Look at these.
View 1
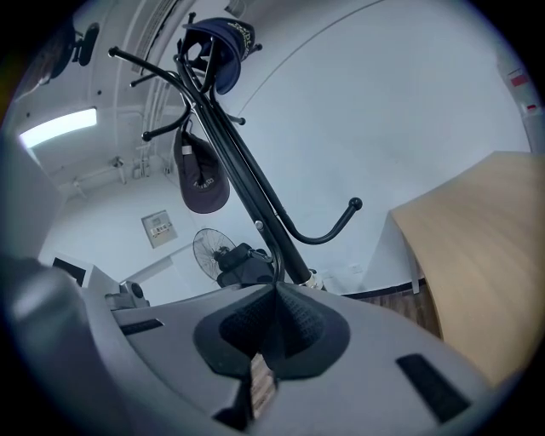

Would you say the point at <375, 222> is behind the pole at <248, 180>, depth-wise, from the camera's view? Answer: yep
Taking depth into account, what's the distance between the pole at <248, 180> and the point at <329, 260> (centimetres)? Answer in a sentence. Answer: The distance is about 117.8 cm.
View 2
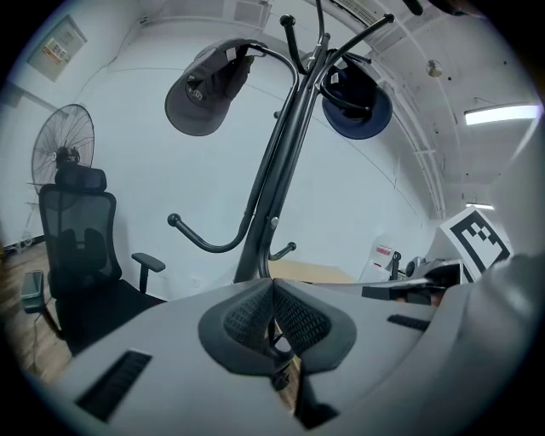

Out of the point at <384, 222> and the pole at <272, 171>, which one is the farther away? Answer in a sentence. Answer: I think the point at <384, 222>.
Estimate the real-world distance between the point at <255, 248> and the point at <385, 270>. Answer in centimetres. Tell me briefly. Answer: ~218.2 cm
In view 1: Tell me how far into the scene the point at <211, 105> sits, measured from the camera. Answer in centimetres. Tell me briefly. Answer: Roughly 17.6 cm.
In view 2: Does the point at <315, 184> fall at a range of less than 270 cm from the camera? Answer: yep
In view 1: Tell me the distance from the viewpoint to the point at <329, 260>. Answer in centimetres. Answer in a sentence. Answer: It's about 112.0 cm away.
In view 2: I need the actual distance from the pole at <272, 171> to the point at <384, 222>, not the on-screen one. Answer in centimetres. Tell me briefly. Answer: Around 232.1 cm.
